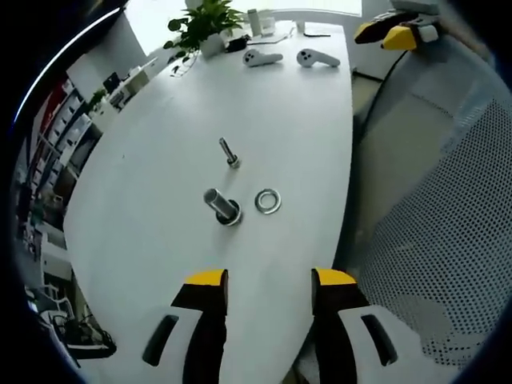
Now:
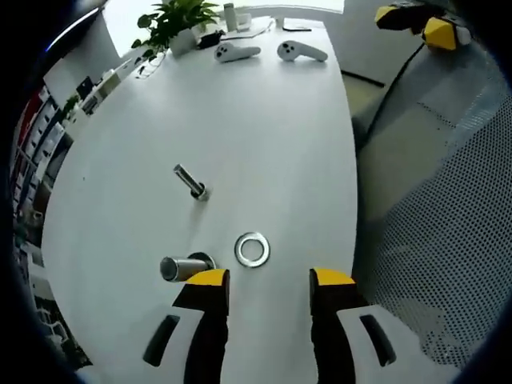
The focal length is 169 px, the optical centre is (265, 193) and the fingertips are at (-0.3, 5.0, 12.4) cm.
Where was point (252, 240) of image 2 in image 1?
[268, 195]
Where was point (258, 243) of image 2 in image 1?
[273, 196]
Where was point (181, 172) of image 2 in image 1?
[223, 142]
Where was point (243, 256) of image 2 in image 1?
[261, 204]
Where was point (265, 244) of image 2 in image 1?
[278, 197]
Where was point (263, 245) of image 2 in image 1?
[277, 197]
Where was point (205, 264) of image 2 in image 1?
[234, 209]
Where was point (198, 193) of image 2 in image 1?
[232, 161]
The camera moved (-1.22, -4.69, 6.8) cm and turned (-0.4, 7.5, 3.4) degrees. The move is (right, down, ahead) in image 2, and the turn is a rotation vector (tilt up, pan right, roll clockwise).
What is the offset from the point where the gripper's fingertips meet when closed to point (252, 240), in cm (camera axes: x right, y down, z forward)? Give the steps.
Match in image 1: (268, 195)
Lens distortion: small
Corrected for the turn = (268, 195) rotated by (0.4, -7.5, -3.4) degrees = (246, 194)
Shift in y = 194 − 240 = -46 px
Pixels from centre = 194 − 193 = 1 px
Depth = (focal length × move down − pixels from centre × move ahead) ÷ shift = (169 × (-4.69) − 1 × 6.8) ÷ (-46) = (-792.61 − 6.8) ÷ (-46) = -799.41 ÷ (-46) = 17.4 cm
Right of the camera ≈ -1.5 cm
Down from the camera ≈ 5.0 cm
Offset = (right, down, depth) − fingertips = (-1.5, 5.0, 17.4) − (-0.3, 5.0, 12.4) = (-1.2, 0.0, 5.0) cm
Between the fingers? no
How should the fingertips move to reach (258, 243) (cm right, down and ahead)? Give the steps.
Match in image 1: (273, 196)
Lens distortion: small
Corrected for the turn = (273, 196) rotated by (0.4, -7.5, -3.4) degrees = (251, 195)
Shift in y = 195 − 243 = -48 px
Pixels from centre = 195 − 193 = 2 px
Depth = (focal length × move down − pixels from centre × move ahead) ÷ shift = (169 × (-4.69) − 2 × 6.8) ÷ (-48) = (-792.61 − 13.6) ÷ (-48) = -806.21 ÷ (-48) = 16.8 cm
Right of the camera = (x − centre x) × depth ÷ focal length = (258 − 265) × 16.8 ÷ 169 = -0.7 cm
Down from the camera = (y − centre y) × depth ÷ focal length = (243 − 193) × 16.8 ÷ 169 = 5.0 cm
Offset = (right, down, depth) − fingertips = (-0.7, 5.0, 16.8) − (-0.3, 5.0, 12.4) = (-0.4, 0.0, 4.4) cm
Between the fingers? no
